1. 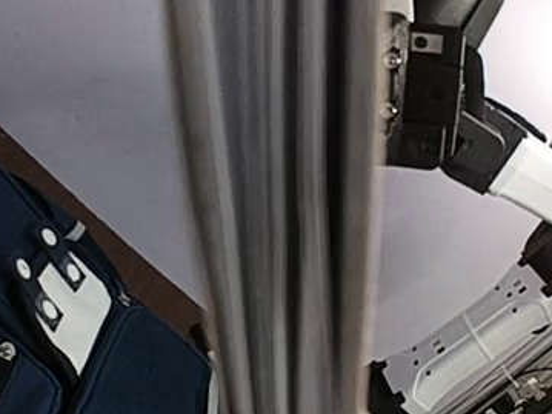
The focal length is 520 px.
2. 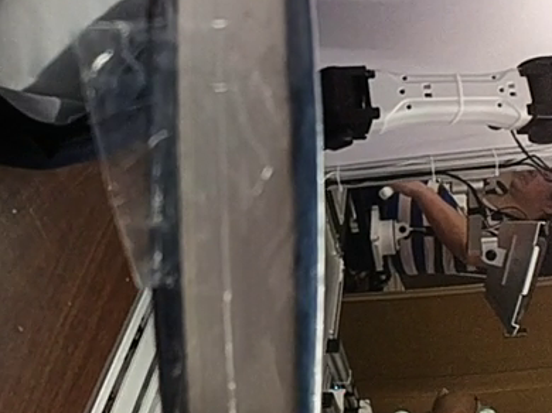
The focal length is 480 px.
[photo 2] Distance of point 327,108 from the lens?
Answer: 50.4 cm
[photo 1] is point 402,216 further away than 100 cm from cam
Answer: No
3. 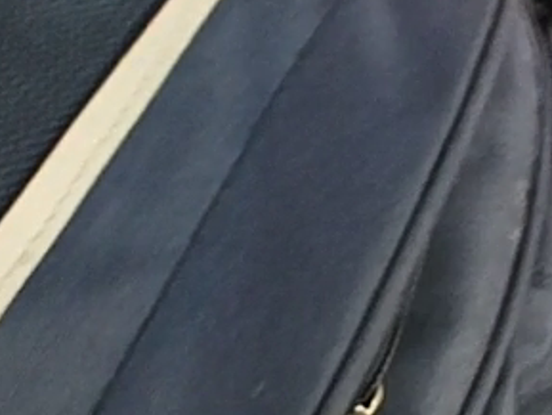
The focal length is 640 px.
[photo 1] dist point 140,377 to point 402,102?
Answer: 26.7 cm
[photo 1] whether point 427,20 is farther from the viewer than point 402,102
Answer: Yes
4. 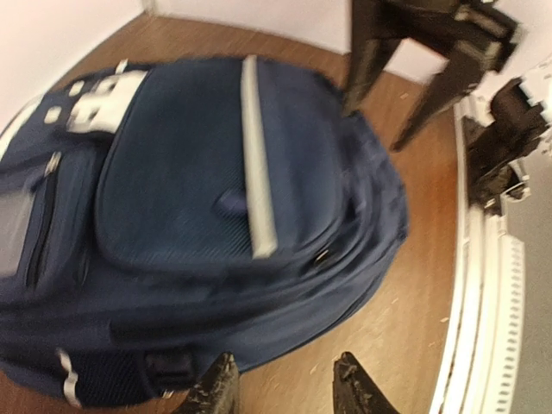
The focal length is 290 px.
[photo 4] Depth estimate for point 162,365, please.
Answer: 16.8 cm
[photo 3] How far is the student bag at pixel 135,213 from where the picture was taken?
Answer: 10.1 cm
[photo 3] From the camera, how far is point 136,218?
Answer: 10.1 cm
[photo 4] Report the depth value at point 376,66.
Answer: 16.7 cm
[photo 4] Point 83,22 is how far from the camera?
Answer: 39.7 cm
